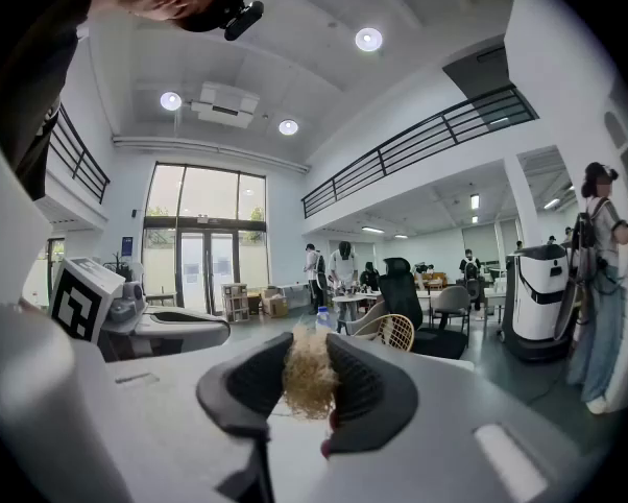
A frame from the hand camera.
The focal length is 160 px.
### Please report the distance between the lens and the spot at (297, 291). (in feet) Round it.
14 ft

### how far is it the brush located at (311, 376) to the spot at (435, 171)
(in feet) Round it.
10 ft

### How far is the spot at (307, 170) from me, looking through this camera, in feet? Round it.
18 ft

